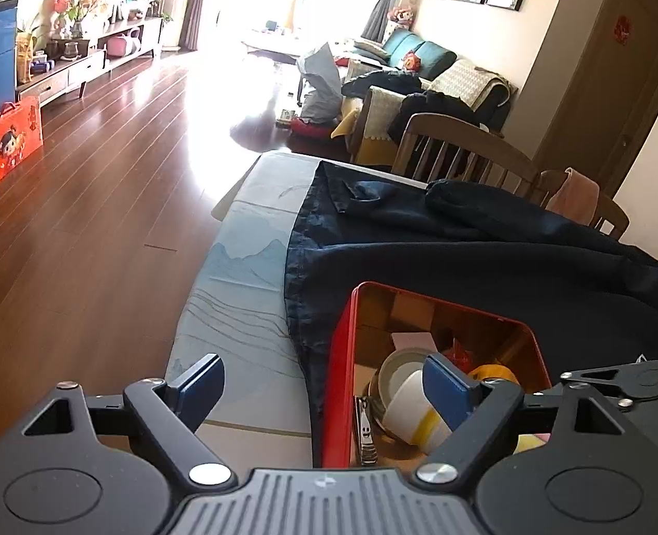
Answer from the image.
3D distance between the nail clipper located at column 365, row 432 and the pale tablecloth located at column 234, row 284 - 7.3 inches
the nail clipper located at column 365, row 432 z distance from camera - 10.3 inches
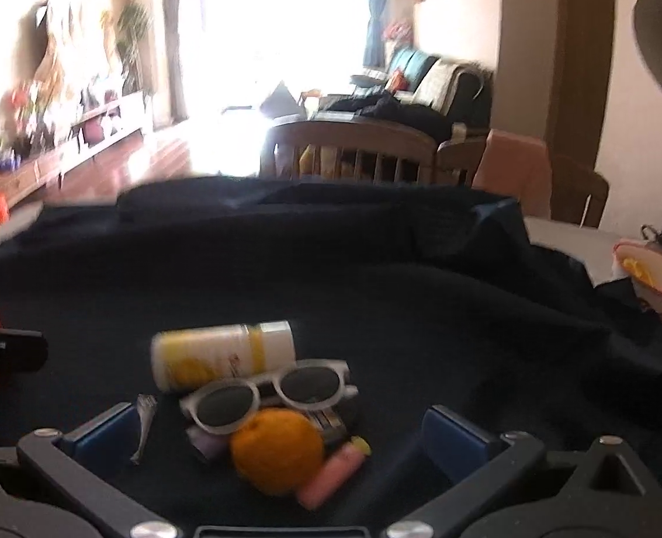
3D distance between the bottle located at column 223, row 353 and the pink tube located at column 331, row 472 - 4.6 inches
the bottle located at column 223, row 353 z distance from camera - 12.1 inches
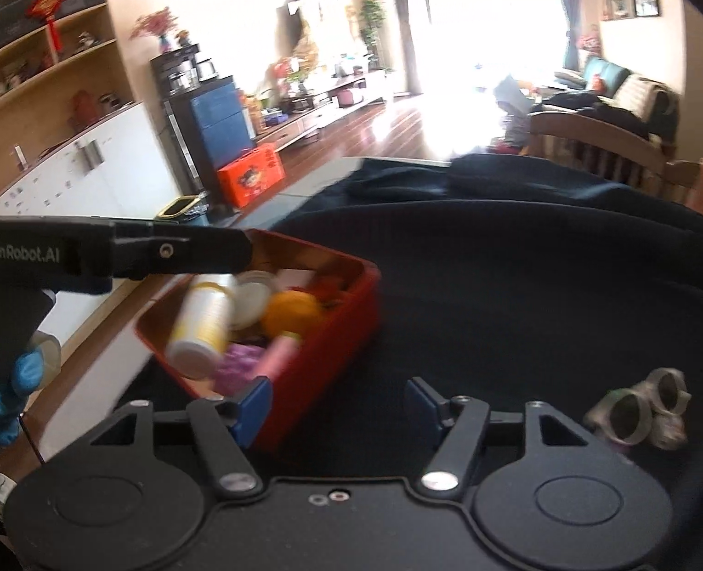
3D distance between the surface at column 494, row 391 and the white bottle located at column 202, row 322 - 9.7 inches
the white bottle located at column 202, row 322 z distance from camera - 10.2 inches
